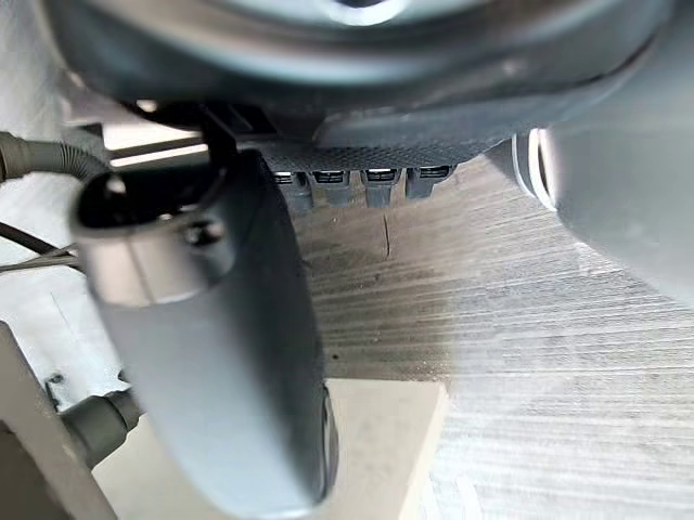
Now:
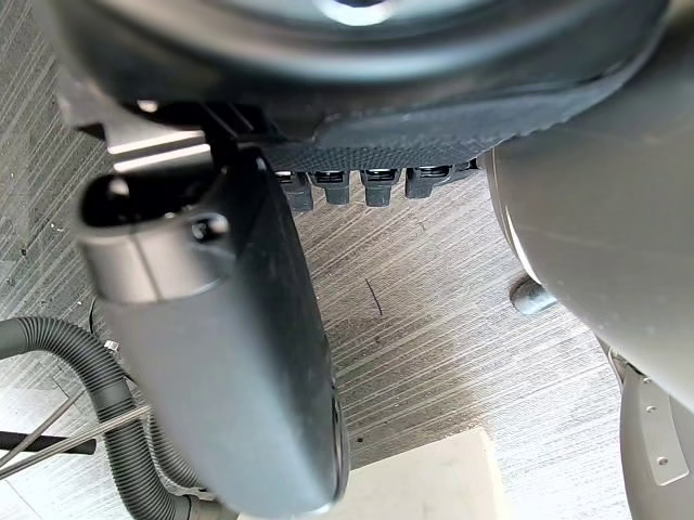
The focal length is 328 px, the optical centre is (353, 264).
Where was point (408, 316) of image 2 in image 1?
[412, 264]
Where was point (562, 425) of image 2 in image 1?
[519, 409]
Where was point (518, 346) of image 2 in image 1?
[506, 326]
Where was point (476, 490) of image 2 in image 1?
[415, 429]
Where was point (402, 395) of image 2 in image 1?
[383, 333]
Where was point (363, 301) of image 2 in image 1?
[375, 237]
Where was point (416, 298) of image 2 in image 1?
[426, 249]
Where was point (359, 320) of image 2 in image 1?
[366, 253]
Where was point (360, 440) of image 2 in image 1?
[335, 357]
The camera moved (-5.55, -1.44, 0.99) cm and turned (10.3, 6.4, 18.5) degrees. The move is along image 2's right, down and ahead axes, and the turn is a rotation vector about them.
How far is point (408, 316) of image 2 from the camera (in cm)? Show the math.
In image 1: (412, 264)
Lens distortion: small
Corrected for the turn = (412, 264) rotated by (-10.3, -6.4, -18.5) degrees = (382, 309)
Disparity in x = 382 - 408 = -26 px
Pixels from centre = 382 - 353 = 29 px
Depth = (focal length * move right - pixels from centre * move ahead) / disparity = (328 * (-5.55) - 29 * 0.99) / (-26) = (-1820.4 - 28.71) / (-26) = -1849.11 / (-26) = 71.1 cm
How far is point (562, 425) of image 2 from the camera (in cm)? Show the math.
In image 1: (519, 409)
Lens distortion: small
Corrected for the turn = (519, 409) rotated by (-10.3, -6.4, -18.5) degrees = (534, 415)
Disparity in x = 534 - 562 = -28 px
Pixels from centre = 534 - 353 = 181 px
Depth = (focal length * move right - pixels from centre * move ahead) / disparity = (328 * (-5.55) - 181 * 0.99) / (-28) = (-1820.4 - 179.19) / (-28) = -1999.59 / (-28) = 71.4 cm
